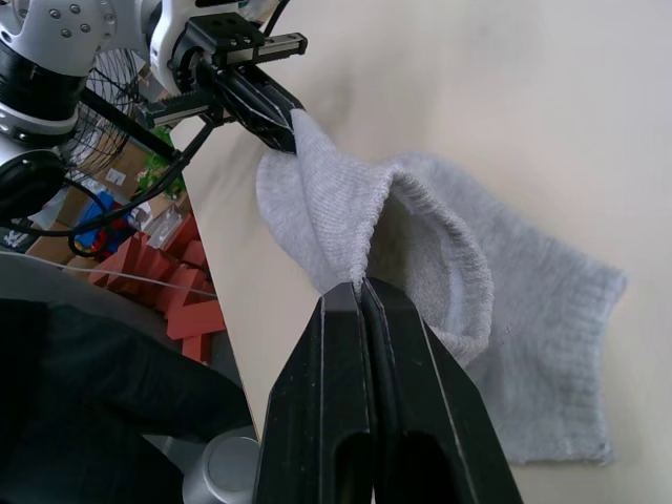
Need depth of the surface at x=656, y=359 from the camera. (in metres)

0.132 meters

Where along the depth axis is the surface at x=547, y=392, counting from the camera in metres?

0.142 meters

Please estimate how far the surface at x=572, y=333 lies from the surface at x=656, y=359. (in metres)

0.025 meters

